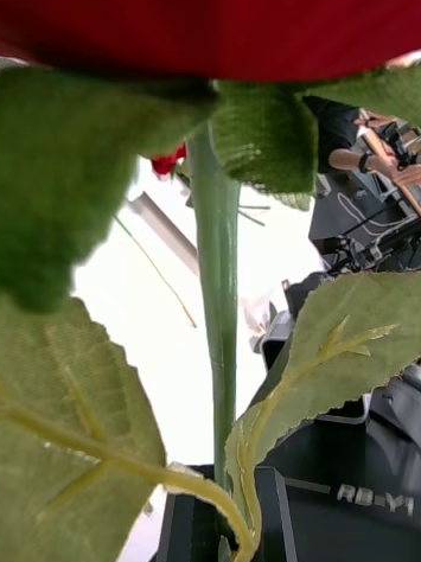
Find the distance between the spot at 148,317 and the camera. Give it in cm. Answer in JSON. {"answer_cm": 58.4}
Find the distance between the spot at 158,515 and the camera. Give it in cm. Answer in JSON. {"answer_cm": 46.6}
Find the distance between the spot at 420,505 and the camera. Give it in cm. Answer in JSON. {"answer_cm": 17.8}
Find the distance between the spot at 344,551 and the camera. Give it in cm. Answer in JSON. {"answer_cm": 17.7}
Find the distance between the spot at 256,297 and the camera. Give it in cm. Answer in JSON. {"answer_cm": 79.1}
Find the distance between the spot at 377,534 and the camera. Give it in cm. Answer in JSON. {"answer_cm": 17.2}
